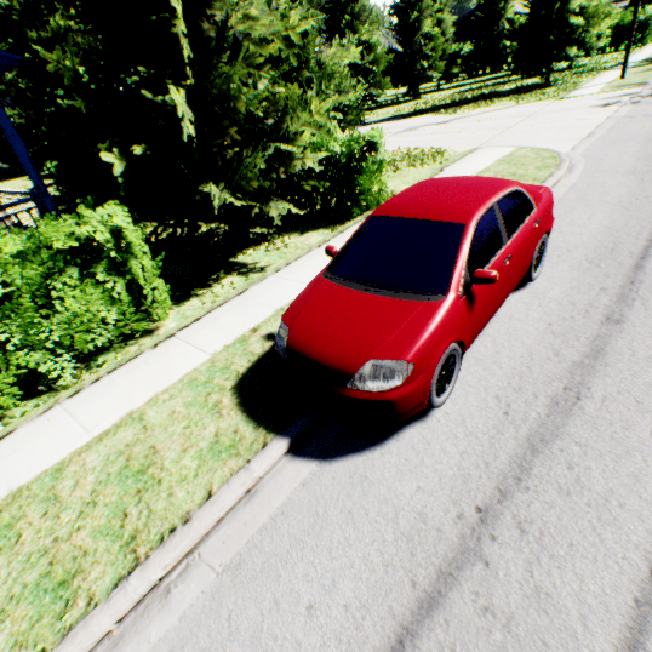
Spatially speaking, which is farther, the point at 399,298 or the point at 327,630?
the point at 399,298

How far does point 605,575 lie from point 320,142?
944 cm

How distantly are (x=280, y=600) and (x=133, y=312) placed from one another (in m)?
5.10

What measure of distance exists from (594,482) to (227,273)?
7.04 metres

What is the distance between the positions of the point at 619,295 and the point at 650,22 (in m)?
47.2

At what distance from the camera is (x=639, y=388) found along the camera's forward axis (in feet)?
12.8

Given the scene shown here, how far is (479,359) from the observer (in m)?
4.67

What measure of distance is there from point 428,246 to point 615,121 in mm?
14076

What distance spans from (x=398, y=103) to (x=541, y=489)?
36.5 m

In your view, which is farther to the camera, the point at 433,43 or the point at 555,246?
the point at 433,43

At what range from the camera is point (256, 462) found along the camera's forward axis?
381cm

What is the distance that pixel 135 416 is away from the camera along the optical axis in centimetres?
472

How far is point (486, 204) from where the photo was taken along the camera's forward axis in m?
4.52

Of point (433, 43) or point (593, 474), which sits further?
point (433, 43)

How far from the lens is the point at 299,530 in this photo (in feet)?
10.7

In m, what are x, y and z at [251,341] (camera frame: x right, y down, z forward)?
(-1.10, 0.23, 5.69)

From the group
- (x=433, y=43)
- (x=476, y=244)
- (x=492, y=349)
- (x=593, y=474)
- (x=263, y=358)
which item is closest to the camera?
(x=593, y=474)

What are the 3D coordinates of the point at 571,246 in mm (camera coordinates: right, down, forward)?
(4152, -1337, 6638)

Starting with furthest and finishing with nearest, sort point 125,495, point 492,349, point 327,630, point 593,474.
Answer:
point 492,349, point 125,495, point 593,474, point 327,630

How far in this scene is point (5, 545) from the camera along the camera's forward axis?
349 cm

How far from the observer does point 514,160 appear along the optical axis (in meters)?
11.4

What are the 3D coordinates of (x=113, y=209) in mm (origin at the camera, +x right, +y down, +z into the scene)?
(-3227, -1769, 5872)

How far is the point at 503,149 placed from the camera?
1270 cm
